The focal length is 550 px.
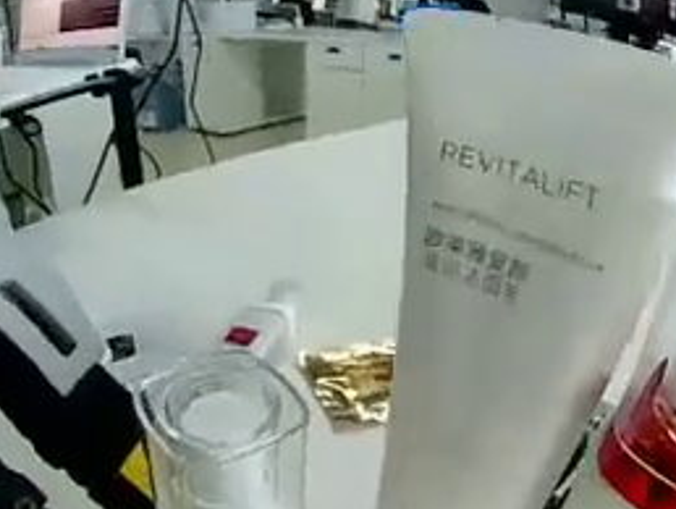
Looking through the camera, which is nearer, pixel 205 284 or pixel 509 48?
pixel 509 48

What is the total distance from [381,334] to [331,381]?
57 millimetres

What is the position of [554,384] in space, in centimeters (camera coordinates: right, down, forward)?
(4.2, 2.2, 9.8)

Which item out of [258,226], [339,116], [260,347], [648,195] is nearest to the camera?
[648,195]

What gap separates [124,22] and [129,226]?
0.263m

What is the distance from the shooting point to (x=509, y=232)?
9.9cm

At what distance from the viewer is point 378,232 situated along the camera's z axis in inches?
18.83

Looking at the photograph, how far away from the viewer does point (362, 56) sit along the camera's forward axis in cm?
273.8

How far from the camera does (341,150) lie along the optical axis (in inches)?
28.49

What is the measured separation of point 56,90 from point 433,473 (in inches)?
22.22

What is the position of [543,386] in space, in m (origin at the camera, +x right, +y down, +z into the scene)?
(0.040, 0.023, 0.099)

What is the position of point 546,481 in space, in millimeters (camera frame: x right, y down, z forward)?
(47, 46, 107)

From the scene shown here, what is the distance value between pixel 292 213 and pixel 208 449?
42.9cm

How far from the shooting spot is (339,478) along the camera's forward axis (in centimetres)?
23.0

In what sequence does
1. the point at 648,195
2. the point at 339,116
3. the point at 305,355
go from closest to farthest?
the point at 648,195
the point at 305,355
the point at 339,116

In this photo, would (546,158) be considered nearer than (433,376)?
Yes

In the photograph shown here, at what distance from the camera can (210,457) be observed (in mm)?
89

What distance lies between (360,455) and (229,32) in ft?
11.476

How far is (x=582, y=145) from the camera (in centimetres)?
8.7

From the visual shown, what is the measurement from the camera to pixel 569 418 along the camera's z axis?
3.89 inches

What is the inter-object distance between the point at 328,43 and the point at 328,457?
2.895 metres

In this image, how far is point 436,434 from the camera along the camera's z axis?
0.391 ft

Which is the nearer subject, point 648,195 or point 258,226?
point 648,195
